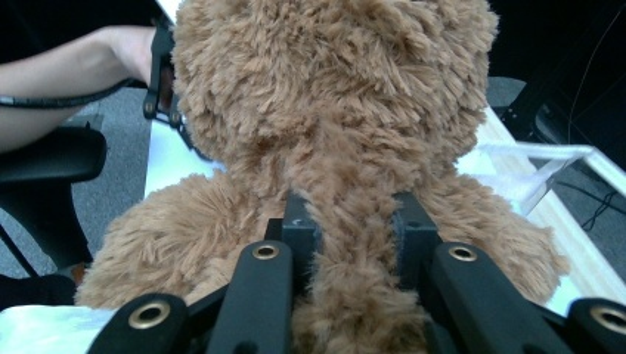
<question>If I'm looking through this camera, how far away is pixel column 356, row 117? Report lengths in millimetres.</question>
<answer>92 mm</answer>
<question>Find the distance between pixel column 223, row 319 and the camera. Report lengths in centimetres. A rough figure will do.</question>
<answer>5 cm</answer>
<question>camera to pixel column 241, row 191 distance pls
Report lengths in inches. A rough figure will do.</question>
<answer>5 in</answer>
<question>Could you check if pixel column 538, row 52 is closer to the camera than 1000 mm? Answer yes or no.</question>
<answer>No</answer>
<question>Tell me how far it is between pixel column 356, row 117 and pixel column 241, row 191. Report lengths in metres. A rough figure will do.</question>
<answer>0.06 m</answer>
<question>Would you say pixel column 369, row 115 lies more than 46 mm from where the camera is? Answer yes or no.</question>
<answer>Yes</answer>
